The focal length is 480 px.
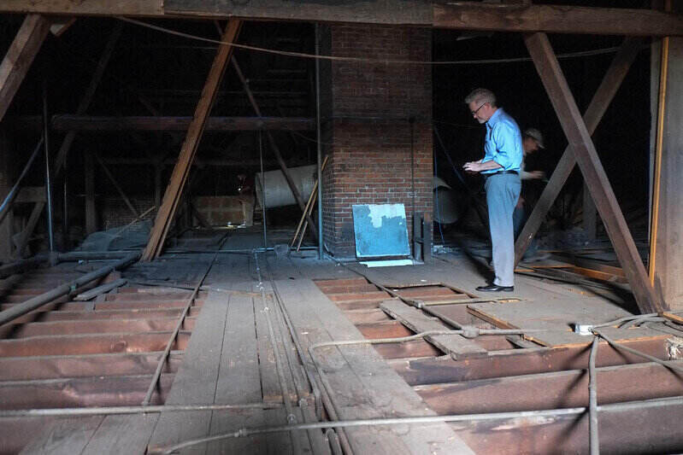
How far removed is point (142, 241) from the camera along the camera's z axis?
802 cm

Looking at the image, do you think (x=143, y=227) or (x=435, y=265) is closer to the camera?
(x=435, y=265)

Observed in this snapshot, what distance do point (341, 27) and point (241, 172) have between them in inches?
301

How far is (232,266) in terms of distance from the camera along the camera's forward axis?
5410mm

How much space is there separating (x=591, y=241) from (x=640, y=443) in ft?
19.7

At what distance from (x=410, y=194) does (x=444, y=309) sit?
10.7 ft

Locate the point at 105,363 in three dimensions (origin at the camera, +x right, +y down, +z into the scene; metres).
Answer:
(-1.17, 0.67, 2.37)

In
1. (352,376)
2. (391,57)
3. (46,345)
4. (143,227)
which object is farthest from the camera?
(143,227)

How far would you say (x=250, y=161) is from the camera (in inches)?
435

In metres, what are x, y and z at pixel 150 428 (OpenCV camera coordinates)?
(-0.65, 0.68, 1.63)

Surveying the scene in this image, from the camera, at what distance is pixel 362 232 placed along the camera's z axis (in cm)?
598

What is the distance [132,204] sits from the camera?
39.4ft

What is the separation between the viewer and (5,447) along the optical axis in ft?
5.81

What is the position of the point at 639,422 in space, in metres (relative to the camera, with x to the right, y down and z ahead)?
(1.27, 0.83, 2.04)

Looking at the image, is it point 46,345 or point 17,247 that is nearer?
point 46,345

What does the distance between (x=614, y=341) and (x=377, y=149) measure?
4195 millimetres

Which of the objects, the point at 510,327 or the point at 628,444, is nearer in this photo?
the point at 628,444

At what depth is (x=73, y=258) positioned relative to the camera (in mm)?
5867

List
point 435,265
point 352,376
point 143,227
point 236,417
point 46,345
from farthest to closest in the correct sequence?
point 143,227, point 435,265, point 46,345, point 352,376, point 236,417

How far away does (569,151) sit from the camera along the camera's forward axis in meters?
3.84

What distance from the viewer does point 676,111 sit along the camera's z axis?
3.01 metres

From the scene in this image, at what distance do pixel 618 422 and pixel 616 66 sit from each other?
2.50 metres

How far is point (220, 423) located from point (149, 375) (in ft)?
2.30
